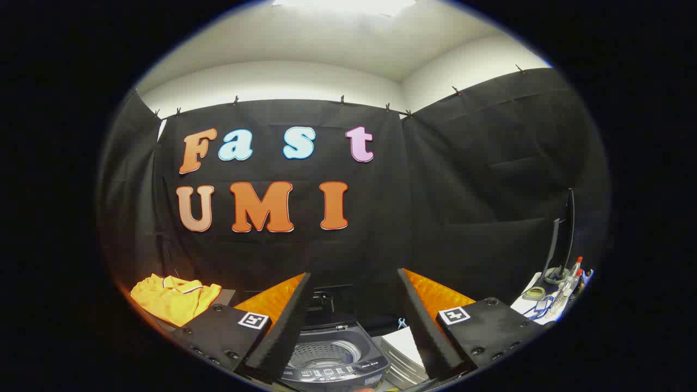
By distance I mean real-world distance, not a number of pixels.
Please give distance of pixel (416,171) from pixel (392,75). Tell me briefly.
Answer: They're about 170.3 cm apart.
please estimate depth for pixel (319,245)
Tell me briefly.
Answer: Pixel (319,245) sits about 102.2 cm away.
Please report the distance between the lens and pixel (219,185). Tell me briefly.
Answer: The camera is 84.3 cm from pixel (219,185).
Camera distance of pixel (301,238)? Tell me briefly.
Answer: The depth is 99.3 cm.
Which object has the greater depth, pixel (474,250) or pixel (371,177)? Tell me briefly.
Answer: Pixel (371,177), I'd say.
Let me check the distance from pixel (301,238) to pixel (474,250). Tell me briefly.
Answer: ~106.1 cm
